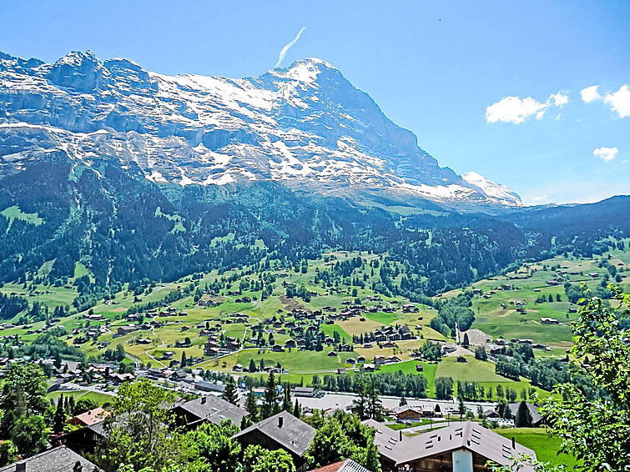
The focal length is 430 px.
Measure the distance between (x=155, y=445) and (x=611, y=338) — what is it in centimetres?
3196

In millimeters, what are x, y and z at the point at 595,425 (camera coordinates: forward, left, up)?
(15336, -9907, -6708)

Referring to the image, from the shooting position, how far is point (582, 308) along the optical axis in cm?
1630

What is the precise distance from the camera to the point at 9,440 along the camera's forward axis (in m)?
60.0

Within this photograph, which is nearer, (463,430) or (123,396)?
(123,396)

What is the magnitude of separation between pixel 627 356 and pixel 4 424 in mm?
93550

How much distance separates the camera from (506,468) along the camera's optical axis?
51.1 feet

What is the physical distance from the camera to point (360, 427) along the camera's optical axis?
56.6 m

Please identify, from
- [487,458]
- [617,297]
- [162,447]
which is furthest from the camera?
[487,458]

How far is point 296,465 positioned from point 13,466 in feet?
106

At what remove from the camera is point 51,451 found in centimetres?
4925

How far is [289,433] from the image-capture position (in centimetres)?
6256

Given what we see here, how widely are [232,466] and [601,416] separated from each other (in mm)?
39182

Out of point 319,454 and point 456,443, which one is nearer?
point 319,454

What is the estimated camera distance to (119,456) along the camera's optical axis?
1294 inches

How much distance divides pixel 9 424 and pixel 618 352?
305ft

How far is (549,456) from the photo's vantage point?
242ft

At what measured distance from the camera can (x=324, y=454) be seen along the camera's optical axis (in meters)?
46.5

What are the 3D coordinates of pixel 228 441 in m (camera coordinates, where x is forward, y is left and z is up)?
(46.84, 9.37, -22.20)

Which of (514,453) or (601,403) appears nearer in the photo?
(601,403)

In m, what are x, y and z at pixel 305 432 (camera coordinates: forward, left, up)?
(64.00, 1.35, -28.98)

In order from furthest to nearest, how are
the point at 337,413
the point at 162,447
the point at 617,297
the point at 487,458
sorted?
the point at 337,413 > the point at 487,458 > the point at 162,447 > the point at 617,297

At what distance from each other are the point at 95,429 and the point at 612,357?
78306mm
